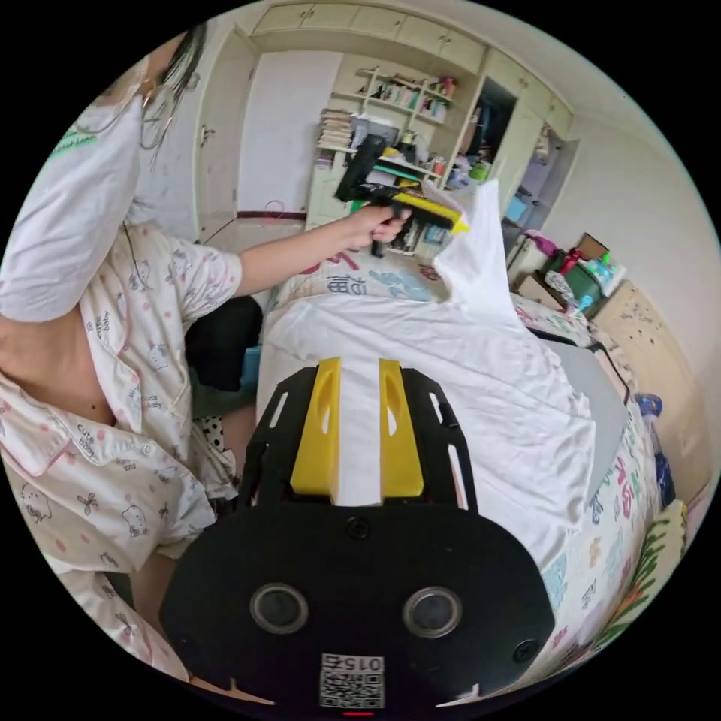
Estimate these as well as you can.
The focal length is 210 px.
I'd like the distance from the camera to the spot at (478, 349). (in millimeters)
approx. 478mm
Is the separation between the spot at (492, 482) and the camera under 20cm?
nope
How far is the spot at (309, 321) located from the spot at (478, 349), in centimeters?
approx. 40cm
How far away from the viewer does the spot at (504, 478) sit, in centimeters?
approx. 27cm
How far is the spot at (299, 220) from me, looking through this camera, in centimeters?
approx. 286cm
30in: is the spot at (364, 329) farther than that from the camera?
nope
